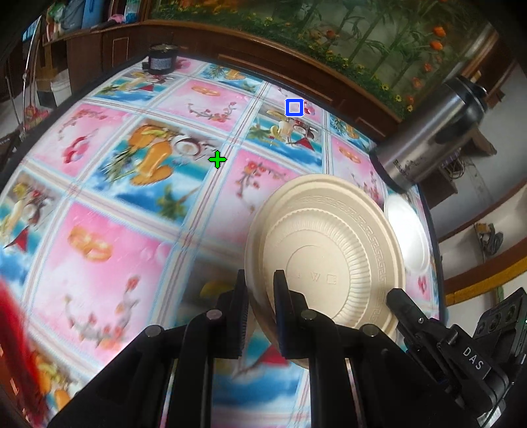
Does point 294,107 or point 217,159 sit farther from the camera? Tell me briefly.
Point 294,107 lies farther out.
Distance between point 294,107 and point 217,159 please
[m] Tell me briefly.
roughly 0.233 meters
